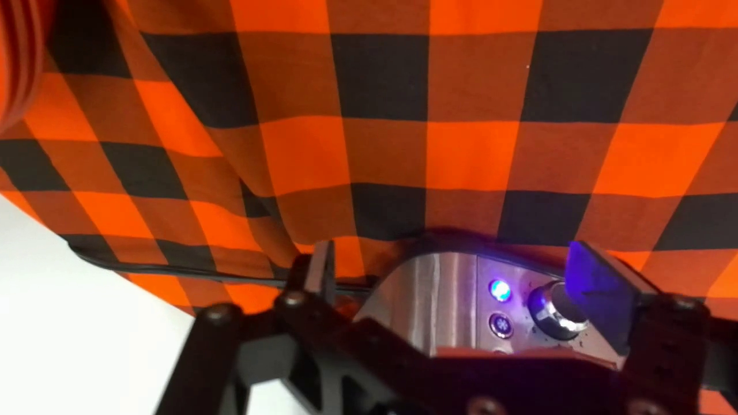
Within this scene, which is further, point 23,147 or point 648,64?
point 23,147

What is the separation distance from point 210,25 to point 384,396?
6.04 inches

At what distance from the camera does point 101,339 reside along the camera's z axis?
37.8cm

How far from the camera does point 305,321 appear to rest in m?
0.107

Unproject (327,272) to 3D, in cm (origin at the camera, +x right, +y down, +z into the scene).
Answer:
(-1.4, 2.0, 13.3)

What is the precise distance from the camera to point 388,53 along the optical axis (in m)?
0.167

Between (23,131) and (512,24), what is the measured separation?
255mm

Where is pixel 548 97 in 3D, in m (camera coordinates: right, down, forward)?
(0.071, -0.045, 0.169)

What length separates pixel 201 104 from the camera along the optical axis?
186mm

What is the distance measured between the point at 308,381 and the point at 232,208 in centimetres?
15.0

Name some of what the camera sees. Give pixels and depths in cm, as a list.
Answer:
- violet-blue light (500,290): 20.2 cm

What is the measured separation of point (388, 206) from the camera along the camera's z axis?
0.728 ft

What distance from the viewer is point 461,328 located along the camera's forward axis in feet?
0.616

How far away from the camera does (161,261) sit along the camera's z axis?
0.295 meters

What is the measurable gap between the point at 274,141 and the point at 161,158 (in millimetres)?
73

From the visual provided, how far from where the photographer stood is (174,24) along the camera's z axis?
16.5 centimetres

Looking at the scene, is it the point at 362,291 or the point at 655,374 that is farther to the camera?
the point at 362,291
